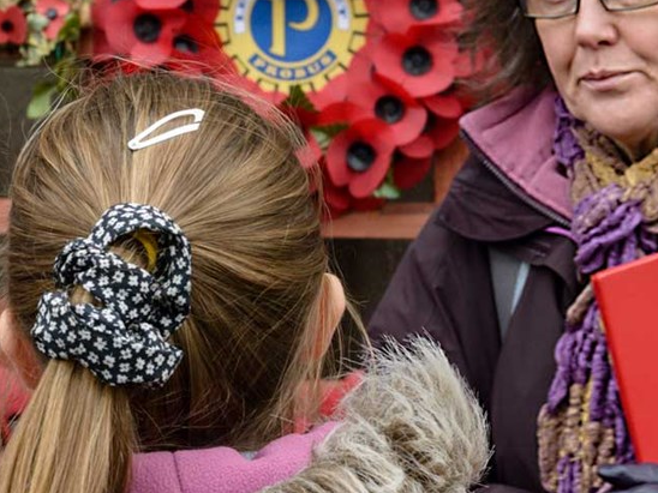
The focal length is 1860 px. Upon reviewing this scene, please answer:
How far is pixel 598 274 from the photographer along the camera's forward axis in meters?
1.80

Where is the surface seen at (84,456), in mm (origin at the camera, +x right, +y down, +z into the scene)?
(-146, 126, 1108)

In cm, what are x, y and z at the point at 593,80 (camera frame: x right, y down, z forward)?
(26, -16, 190)

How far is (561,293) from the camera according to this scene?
1952mm

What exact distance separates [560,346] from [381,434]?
756 mm

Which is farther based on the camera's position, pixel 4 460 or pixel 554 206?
pixel 554 206

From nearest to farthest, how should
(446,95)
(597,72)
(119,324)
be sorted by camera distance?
(119,324) → (597,72) → (446,95)

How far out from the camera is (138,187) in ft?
3.91

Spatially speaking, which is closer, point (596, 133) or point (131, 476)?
point (131, 476)

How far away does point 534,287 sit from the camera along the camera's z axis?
194cm

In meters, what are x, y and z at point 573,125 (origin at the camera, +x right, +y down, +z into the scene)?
(0.25, -0.13, 1.99)

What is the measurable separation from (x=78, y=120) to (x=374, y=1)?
1259 mm

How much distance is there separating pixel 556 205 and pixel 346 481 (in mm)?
851

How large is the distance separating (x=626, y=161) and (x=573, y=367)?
0.22m

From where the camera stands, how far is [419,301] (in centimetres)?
196

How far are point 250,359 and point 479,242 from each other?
0.76m

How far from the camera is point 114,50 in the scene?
249 cm

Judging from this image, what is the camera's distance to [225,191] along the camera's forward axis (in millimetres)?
1210

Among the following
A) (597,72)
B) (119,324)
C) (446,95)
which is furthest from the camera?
(446,95)

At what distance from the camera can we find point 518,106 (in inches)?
81.0

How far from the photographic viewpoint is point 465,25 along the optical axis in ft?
6.96

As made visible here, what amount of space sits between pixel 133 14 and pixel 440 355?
4.29ft

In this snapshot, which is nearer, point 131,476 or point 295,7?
point 131,476
